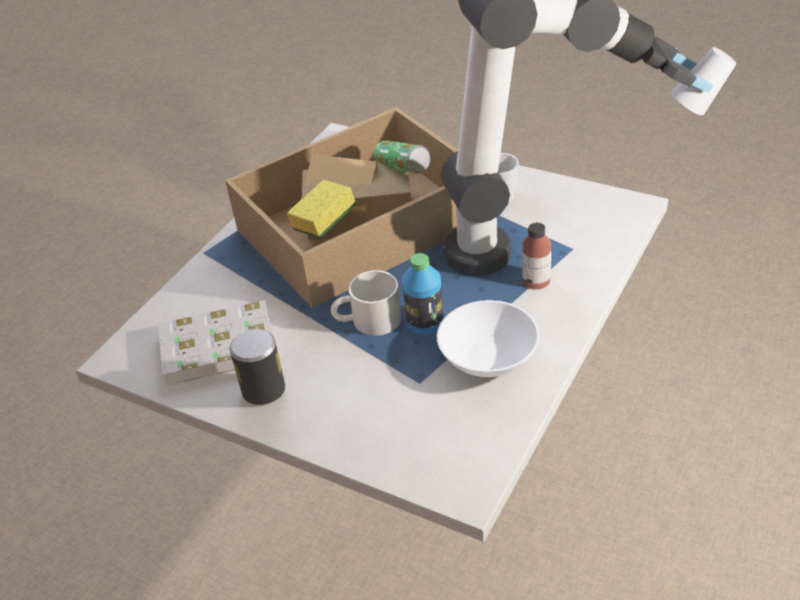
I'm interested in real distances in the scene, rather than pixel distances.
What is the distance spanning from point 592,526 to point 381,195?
107.4 centimetres

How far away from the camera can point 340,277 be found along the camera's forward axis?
1.806m

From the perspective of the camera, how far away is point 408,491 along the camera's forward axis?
1484mm

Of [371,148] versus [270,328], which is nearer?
[270,328]

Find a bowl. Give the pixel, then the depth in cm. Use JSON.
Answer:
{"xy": [488, 338], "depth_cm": 170.2}

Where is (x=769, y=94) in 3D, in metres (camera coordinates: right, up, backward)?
(1.424, 0.792, -3.845)

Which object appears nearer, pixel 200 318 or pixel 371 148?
pixel 200 318

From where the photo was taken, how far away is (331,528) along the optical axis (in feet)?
8.261

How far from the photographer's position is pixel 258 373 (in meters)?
1.585

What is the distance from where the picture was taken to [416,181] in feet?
6.781

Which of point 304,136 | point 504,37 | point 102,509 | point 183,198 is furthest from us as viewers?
point 304,136

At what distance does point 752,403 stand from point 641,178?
42.39 inches

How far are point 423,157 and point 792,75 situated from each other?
2.613m

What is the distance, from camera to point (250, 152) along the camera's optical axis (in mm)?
3847

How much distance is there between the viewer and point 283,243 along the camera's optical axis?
178.3 cm

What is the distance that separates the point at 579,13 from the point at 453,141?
7.154 feet

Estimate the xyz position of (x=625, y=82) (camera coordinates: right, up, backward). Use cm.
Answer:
(90.4, 87.2, -400.0)

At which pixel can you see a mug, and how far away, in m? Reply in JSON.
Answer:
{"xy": [372, 313], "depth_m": 1.703}

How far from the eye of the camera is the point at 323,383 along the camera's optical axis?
166.4cm
